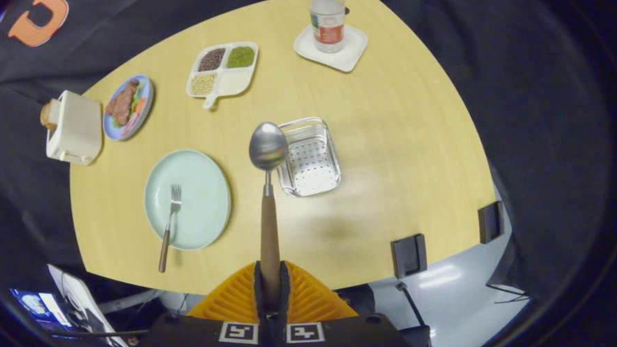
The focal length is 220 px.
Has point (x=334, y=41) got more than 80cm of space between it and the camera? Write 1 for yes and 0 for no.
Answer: 0
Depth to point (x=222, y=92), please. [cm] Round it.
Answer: 40
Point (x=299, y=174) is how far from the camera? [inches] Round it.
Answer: 14
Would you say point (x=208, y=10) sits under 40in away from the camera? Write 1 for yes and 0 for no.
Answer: 1
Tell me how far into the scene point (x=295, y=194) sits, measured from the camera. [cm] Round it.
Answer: 34
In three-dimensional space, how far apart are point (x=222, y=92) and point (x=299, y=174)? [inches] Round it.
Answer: 10
